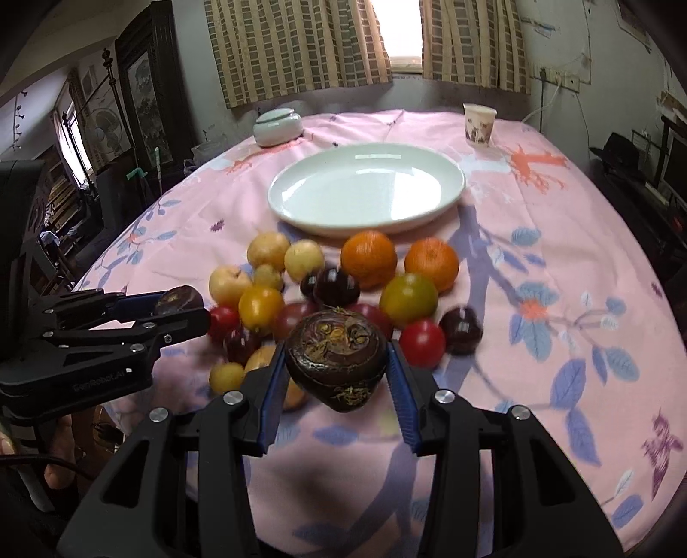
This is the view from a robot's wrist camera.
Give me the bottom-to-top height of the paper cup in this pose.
approx. 0.075 m
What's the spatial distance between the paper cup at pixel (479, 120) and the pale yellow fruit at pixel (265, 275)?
approx. 0.495 m
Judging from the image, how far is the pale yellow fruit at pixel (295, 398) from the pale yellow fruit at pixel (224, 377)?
approx. 0.051 m
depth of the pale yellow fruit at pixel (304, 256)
approx. 0.225 m
